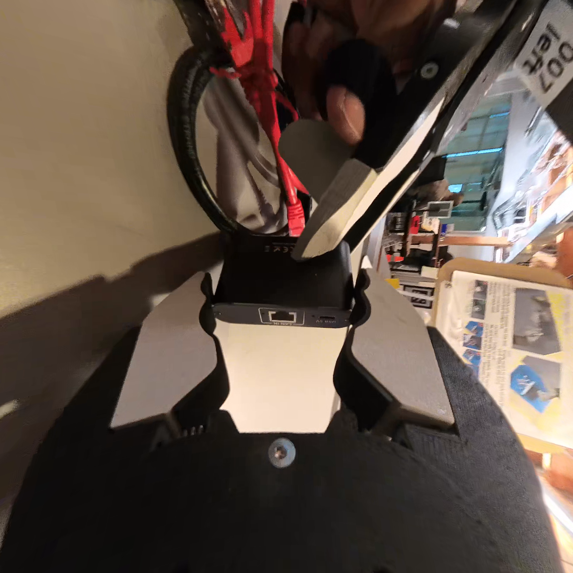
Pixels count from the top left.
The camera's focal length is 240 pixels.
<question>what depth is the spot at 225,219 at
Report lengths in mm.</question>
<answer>It's 139 millimeters away.</answer>
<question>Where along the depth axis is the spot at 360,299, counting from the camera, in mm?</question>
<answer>About 104 millimeters from the camera.</answer>
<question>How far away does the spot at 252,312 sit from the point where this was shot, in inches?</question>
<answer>About 4.9 inches from the camera.</answer>
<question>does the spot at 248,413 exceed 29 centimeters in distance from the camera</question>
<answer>No</answer>
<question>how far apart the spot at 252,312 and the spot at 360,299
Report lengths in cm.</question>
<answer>It comes to 5.4 centimeters.</answer>
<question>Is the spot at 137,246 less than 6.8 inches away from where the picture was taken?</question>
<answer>Yes</answer>
